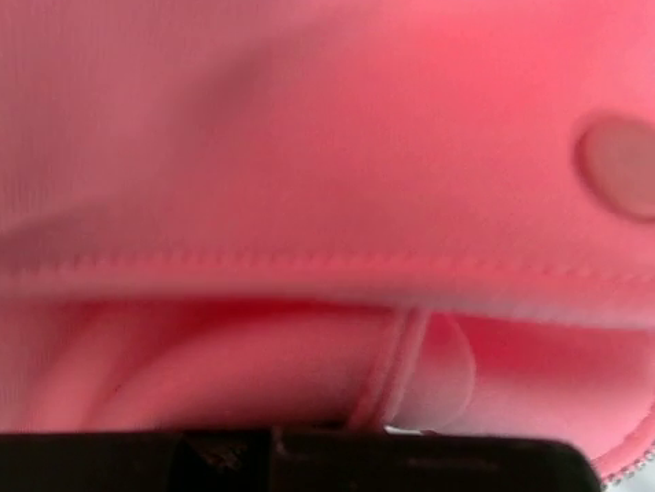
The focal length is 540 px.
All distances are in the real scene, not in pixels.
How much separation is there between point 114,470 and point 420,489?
0.02 meters

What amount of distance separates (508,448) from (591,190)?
8.1 centimetres

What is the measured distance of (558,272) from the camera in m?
0.09

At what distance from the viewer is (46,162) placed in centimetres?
9.6

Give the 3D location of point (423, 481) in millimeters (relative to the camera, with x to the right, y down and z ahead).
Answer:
(6, 14, 32)

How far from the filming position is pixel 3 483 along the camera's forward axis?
31 mm

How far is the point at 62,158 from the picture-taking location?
96mm

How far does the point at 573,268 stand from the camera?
0.310 ft

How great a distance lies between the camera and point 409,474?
0.03 meters

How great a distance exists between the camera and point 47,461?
32 mm

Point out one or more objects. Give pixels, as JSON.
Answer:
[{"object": "snap button", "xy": [632, 166]}]

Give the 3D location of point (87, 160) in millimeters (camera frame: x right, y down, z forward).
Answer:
(-43, -15, 96)

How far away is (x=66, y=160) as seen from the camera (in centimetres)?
9.6

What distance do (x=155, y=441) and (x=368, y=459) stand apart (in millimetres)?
14
